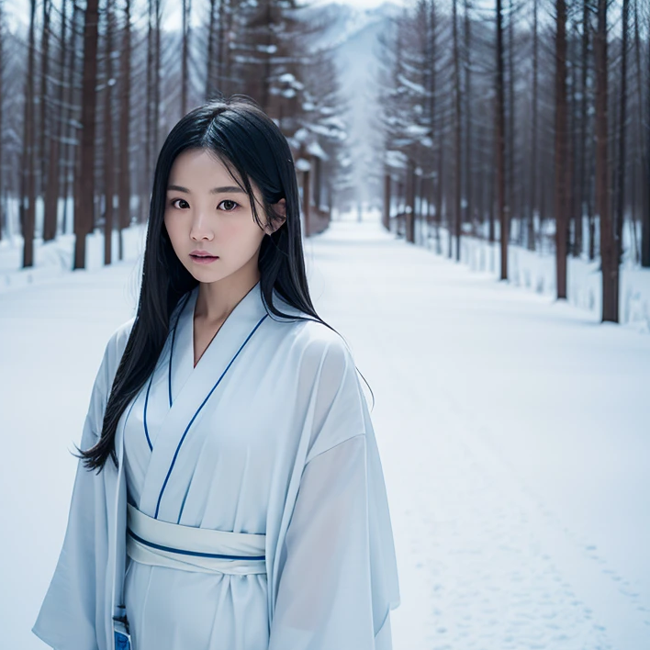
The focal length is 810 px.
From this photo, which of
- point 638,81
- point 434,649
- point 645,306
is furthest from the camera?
point 638,81

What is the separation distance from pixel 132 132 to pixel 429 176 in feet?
43.6

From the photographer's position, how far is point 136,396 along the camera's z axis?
5.40 ft

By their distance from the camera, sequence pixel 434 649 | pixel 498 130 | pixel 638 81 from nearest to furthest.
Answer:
pixel 434 649
pixel 498 130
pixel 638 81

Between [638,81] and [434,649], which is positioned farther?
[638,81]

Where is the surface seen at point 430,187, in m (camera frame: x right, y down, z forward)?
(5.36, -6.98, 41.60)

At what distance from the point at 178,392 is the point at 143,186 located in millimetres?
31039

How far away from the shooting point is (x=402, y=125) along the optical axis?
123 feet

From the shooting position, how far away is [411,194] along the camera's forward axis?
32828 mm

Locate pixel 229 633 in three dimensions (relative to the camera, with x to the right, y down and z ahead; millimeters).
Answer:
(-180, 584, 1506)

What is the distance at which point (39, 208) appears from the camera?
37403 millimetres

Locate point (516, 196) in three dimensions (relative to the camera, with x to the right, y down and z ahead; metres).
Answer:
(11.38, -7.60, 48.50)

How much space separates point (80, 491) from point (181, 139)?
2.47 feet

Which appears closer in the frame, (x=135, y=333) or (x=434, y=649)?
(x=135, y=333)

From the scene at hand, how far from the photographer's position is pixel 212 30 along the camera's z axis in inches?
840

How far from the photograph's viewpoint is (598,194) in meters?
11.9

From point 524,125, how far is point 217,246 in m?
38.7

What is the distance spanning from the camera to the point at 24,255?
57.3 feet

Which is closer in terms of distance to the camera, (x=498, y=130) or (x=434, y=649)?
(x=434, y=649)

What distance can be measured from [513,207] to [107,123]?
27345 millimetres

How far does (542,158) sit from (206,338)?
126ft

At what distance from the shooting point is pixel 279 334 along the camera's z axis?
1592 millimetres

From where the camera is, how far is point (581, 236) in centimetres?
2703
